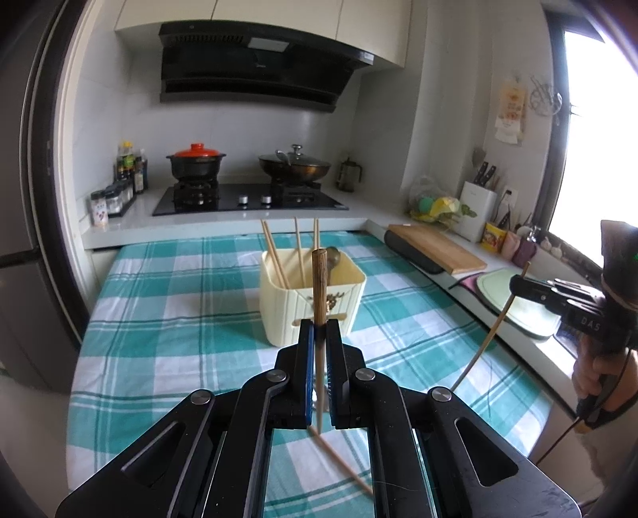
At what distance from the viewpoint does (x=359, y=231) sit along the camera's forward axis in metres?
0.956

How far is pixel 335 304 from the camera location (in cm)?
39.4

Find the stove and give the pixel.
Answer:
(249,197)

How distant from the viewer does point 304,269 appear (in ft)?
1.530

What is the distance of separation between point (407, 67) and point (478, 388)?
1.285 meters

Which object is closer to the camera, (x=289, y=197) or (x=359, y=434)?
(x=359, y=434)

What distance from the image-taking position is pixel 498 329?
0.469 m

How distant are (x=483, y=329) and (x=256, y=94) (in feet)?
4.162

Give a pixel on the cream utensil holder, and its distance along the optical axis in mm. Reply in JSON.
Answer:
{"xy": [287, 307], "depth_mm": 364}

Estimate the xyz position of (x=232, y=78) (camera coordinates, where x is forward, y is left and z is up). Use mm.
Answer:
(815, 376, 821)

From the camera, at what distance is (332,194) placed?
1213mm

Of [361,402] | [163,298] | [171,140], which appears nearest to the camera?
[361,402]

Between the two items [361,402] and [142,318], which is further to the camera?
[142,318]

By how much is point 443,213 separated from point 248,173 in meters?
0.982

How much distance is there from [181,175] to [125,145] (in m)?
0.406

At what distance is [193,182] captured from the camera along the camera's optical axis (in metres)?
0.851

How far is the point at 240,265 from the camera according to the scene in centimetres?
62.0

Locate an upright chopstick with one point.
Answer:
(319, 287)

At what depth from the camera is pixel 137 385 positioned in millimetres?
268

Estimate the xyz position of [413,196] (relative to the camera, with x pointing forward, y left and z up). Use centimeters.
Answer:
(103.9, -44.0, 31.0)
